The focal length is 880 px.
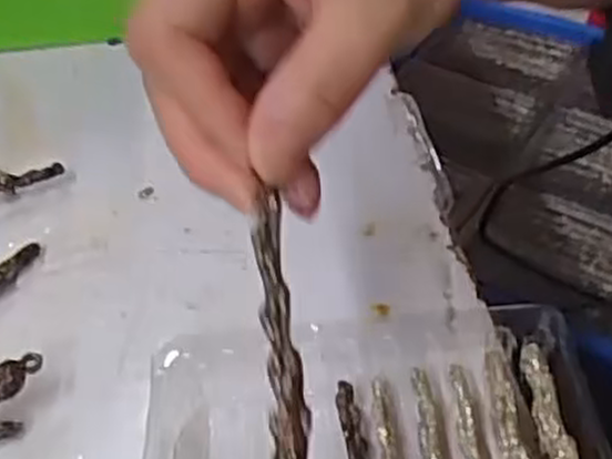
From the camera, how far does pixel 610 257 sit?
2.582ft

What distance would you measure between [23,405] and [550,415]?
0.176 meters

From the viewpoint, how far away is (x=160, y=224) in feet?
1.218

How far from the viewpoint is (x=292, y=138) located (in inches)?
9.45

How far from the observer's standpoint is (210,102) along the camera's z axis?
240mm

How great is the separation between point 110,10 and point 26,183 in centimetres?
12.0

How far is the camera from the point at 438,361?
31.0 cm

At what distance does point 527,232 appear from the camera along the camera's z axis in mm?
820

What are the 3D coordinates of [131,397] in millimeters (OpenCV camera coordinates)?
(-59, 58, 305)

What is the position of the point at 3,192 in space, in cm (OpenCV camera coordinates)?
(-12.6, -1.5, 37.9)

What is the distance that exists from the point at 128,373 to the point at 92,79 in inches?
7.79

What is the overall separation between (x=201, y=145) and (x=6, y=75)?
0.823ft

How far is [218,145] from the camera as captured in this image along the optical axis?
0.806 feet

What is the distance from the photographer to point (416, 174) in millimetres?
391

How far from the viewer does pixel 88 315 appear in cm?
33.7

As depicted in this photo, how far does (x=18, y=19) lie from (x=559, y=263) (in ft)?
1.732

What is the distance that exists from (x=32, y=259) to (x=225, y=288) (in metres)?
0.080

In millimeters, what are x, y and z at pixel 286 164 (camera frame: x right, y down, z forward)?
(-5, -18, 244)
